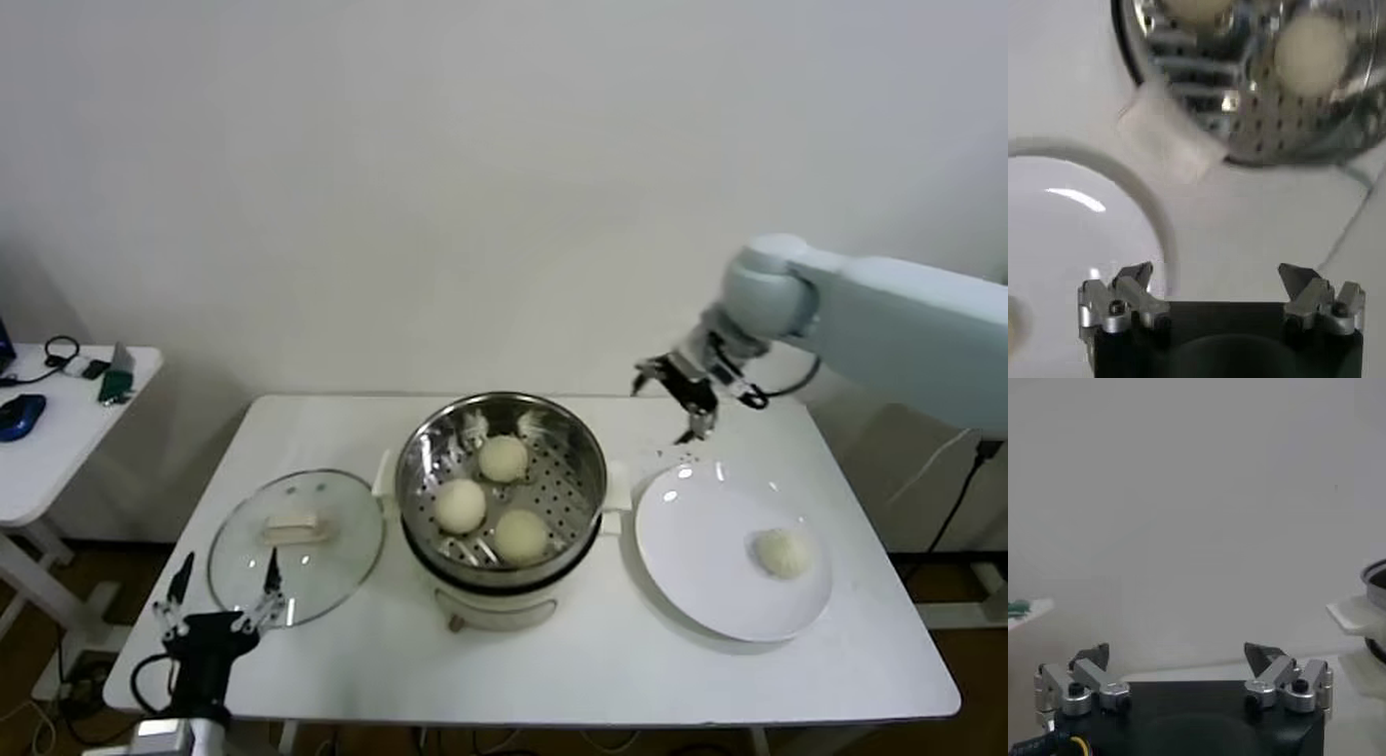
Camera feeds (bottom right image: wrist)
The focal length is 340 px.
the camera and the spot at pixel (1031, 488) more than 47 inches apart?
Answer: No
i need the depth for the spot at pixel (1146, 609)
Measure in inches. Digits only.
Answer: 29
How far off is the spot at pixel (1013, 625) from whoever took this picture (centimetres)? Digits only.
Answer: 49
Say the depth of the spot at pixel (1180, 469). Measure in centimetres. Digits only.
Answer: 69
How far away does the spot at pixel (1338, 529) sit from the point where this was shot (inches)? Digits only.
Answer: 27
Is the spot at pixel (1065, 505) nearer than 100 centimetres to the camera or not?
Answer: Yes
